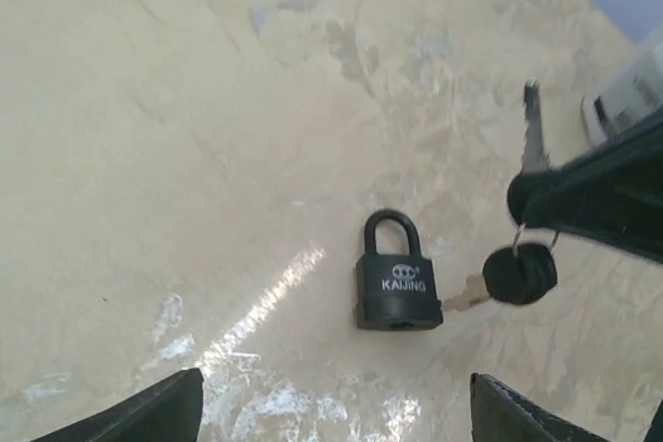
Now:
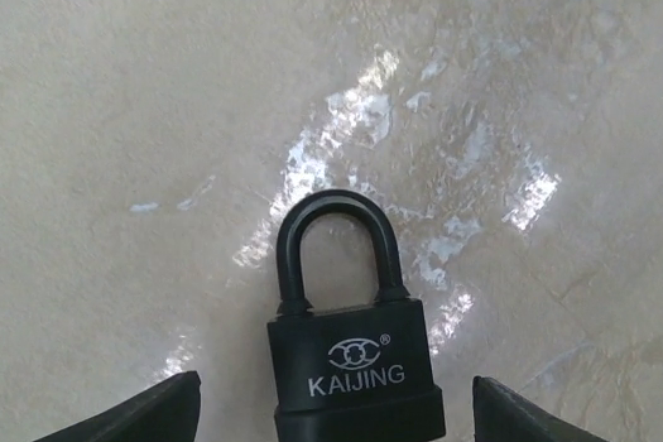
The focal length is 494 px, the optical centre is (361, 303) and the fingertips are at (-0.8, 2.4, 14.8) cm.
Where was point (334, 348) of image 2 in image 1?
[395, 267]
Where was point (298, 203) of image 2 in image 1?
[373, 214]
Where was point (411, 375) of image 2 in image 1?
[427, 290]
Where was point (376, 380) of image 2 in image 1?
[413, 287]
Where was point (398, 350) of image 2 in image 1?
[422, 276]
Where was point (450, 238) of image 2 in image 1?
[439, 246]
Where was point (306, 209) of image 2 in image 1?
[376, 216]
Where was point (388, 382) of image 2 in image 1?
[418, 289]
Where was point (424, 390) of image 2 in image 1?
[433, 299]
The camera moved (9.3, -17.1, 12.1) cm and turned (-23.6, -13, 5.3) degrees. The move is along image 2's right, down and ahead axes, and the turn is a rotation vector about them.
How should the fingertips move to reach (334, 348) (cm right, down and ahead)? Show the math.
Same point in image 1: (395, 267)
Lens distortion: small
Without the rotation = (395, 267) rotated by (23.6, 13, -5.3) degrees = (511, 25)
Parallax in y = 25 - 348 = -323 px
Pixels from centre = 25 - 303 = -278 px
Depth = (focal length * move down - pixels from centre * move ahead) / parallax = (494 * (-17.1) - (-278) * 12.1) / (-323) = (-8447.4 - (-3363.8)) / (-323) = -5083.6 / (-323) = 15.7 cm
Right of the camera = (x - centre x) * depth / focal length = (334 - 361) * 15.7 / 494 = -0.9 cm
Down from the camera = (y - centre y) * depth / focal length = (348 - 303) * 15.7 / 494 = 1.4 cm
From the fingertips = (right, down, depth) - fingertips = (-0.9, 1.4, 15.7) - (-0.8, 2.4, 14.8) = (-0.1, -1.0, 0.9) cm
Is that point where the fingertips would close? maybe
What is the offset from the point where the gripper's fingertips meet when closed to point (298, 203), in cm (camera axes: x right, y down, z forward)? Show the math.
Same point in image 1: (373, 214)
Lens distortion: small
Without the rotation = (373, 214) rotated by (23.6, 13, -5.3) degrees = (481, -43)
Parallax in y = -43 - 203 = -246 px
Pixels from centre = -43 - 303 = -346 px
Depth = (focal length * move down - pixels from centre * move ahead) / parallax = (494 * (-17.1) - (-346) * 12.1) / (-246) = (-8447.4 - (-4186.6)) / (-246) = -4260.8 / (-246) = 17.3 cm
Right of the camera = (x - centre x) * depth / focal length = (298 - 361) * 17.3 / 494 = -2.2 cm
Down from the camera = (y - centre y) * depth / focal length = (203 - 303) * 17.3 / 494 = -3.5 cm
From the fingertips = (right, down, depth) - fingertips = (-2.2, -3.5, 17.3) - (-0.8, 2.4, 14.8) = (-1.4, -5.9, 2.5) cm
Is that point where the fingertips would close? no
